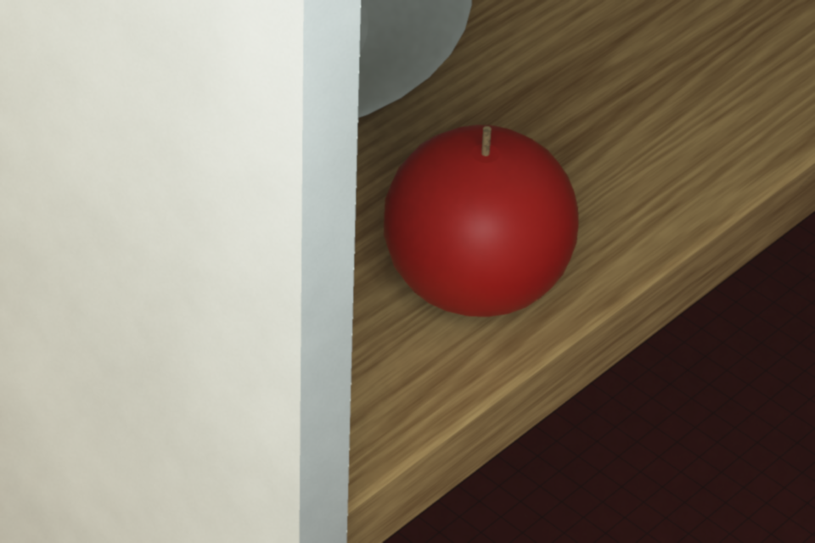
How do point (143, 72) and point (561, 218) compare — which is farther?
point (561, 218)

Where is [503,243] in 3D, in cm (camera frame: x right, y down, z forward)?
(3.0, -0.9, 86.1)

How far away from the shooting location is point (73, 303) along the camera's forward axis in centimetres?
83.1

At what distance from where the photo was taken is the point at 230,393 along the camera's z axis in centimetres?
78.9

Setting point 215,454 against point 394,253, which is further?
point 394,253

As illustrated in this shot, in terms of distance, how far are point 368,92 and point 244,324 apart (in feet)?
0.69

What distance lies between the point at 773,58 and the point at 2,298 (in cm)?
30.5

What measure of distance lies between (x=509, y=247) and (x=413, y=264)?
33 mm

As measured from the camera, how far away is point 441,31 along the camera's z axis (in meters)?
0.98

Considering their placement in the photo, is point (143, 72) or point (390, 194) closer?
point (143, 72)

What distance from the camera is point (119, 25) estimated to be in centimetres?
73.3

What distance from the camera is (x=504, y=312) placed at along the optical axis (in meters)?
0.88

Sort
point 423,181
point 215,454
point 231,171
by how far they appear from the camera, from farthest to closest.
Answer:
point 423,181, point 215,454, point 231,171

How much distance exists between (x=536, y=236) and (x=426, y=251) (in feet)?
0.11

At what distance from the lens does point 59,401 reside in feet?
2.86

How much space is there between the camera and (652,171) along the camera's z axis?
0.95 meters

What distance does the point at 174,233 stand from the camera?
2.516 feet

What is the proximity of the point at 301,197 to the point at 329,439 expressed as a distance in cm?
10.1

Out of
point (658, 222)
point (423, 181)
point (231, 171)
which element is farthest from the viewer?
point (658, 222)

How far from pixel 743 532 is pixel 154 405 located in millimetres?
1151

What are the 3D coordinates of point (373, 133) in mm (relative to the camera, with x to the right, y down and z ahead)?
(-12, -48, 964)

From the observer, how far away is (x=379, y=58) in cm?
98.1

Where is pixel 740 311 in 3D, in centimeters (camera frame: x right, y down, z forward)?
(25.1, 3.0, 208.5)
